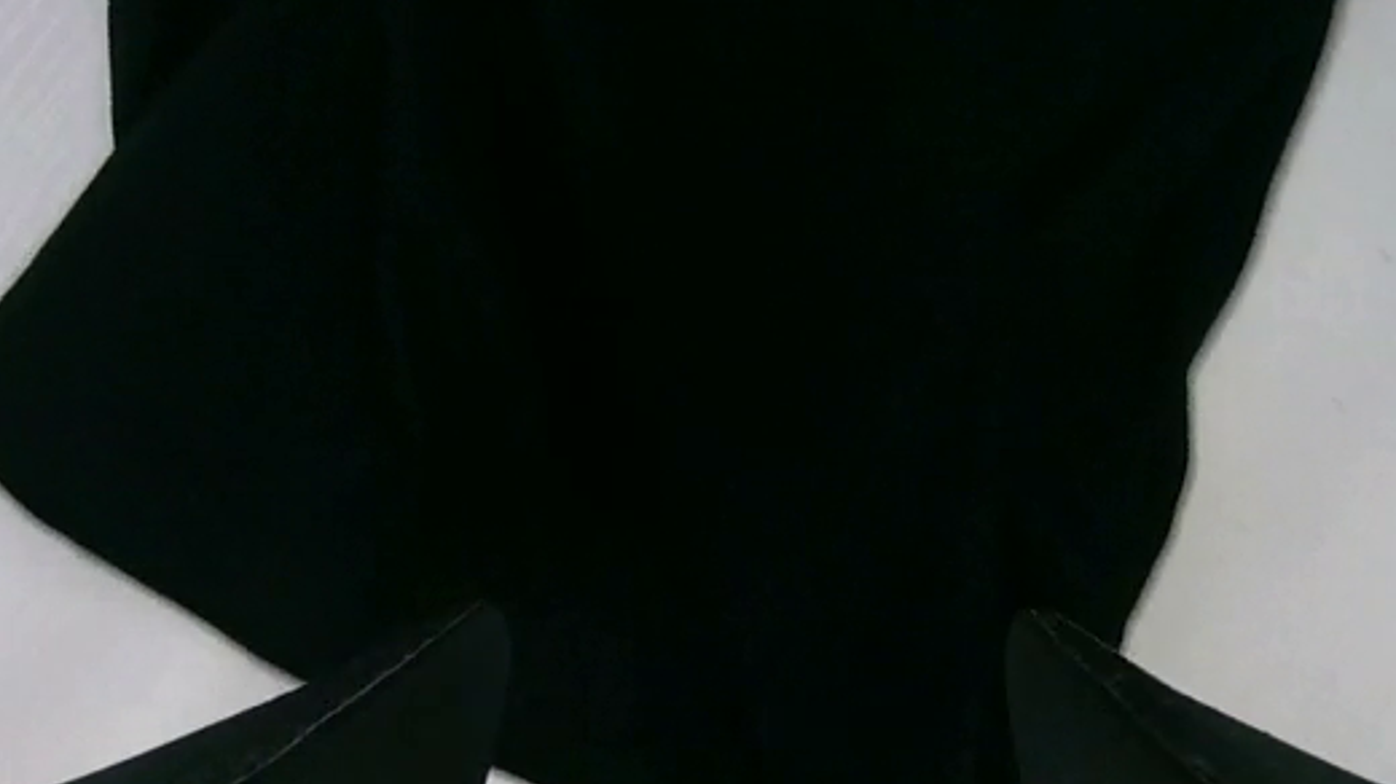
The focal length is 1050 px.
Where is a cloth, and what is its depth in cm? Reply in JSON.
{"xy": [702, 256], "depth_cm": 23.5}
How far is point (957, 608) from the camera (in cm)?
26.8
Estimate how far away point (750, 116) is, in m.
0.227
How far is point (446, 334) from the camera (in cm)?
23.2
